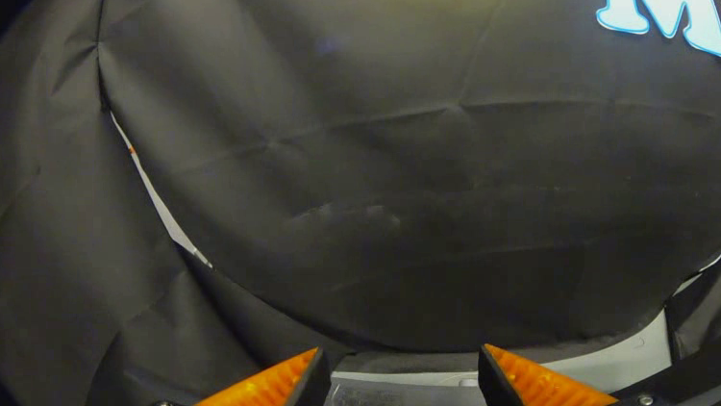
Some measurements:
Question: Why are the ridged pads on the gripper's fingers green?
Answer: They are orange, not green.

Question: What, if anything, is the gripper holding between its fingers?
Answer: The gripper is not holding anything.

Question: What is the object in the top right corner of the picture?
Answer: A white letter M with a blue edge.

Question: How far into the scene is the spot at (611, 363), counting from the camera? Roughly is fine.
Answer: 67 cm.

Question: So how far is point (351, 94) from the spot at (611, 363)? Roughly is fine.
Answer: 119 cm.

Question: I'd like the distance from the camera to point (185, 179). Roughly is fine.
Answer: 51 cm.

